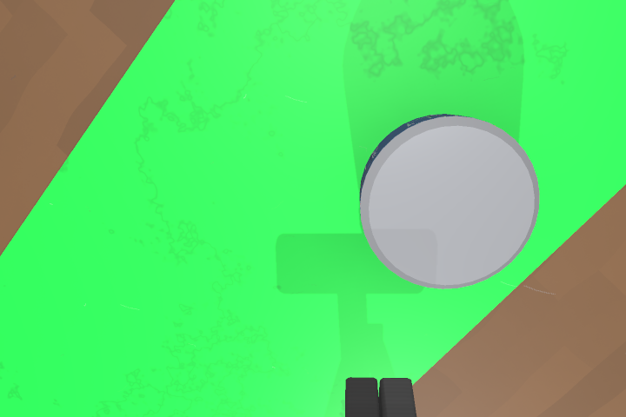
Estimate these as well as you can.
How much farther forward along the gripper's pointing direction is the can than the fingertips? Measure in centimetres.
9 cm
how far ahead of the gripper tips is the point at <192, 117> along its axis
Measure in centimetres.
14 cm
find the forward offset of the point at <377, 305> from the fingertips along the gripper's axis
Measure in centimetres.
10 cm
What's the sideways correction so the jaws line up with the can? Measure in centimetres.
Right: 4 cm
The point at <192, 117> sits on which side of the fingers, left or right?
Left
How far does the hand need to go straight ahead to be even with the point at <18, 325>? Measure in centimetres.
10 cm
Would you say the point at <18, 325> is left or right of the gripper?
Left
Gripper pointing at the point at <377, 305> with under 3.3 cm of offset from its axis? Return a boolean.
False
